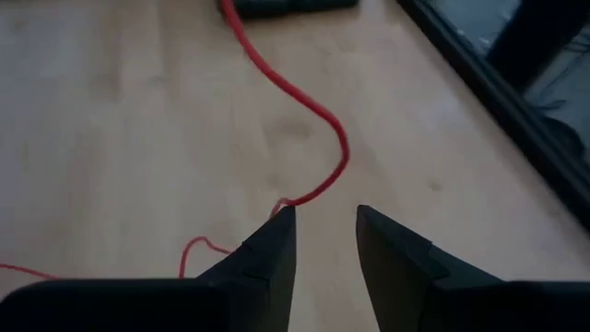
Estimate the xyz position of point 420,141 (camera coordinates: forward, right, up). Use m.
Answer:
(0.273, 0.112, 0.023)

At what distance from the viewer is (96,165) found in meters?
0.261

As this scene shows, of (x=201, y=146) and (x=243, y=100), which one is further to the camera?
(x=243, y=100)

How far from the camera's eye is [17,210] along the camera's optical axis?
9.41 inches

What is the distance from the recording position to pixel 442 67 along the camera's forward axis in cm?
32.3

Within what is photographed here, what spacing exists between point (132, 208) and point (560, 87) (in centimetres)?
178.3

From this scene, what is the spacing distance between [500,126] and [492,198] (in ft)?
0.262

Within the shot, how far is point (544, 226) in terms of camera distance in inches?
9.10

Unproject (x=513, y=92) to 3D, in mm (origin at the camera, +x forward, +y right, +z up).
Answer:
(278, 201, 70)

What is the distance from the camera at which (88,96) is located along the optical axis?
0.303 metres

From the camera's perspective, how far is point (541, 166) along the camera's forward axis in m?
0.251

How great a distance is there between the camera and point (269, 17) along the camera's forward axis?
1.210 feet

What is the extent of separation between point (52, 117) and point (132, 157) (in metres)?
0.103

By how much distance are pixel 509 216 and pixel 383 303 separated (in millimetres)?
212

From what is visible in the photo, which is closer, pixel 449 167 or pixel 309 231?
pixel 309 231

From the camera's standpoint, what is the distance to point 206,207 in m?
0.240

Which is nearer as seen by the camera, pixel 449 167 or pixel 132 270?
pixel 132 270
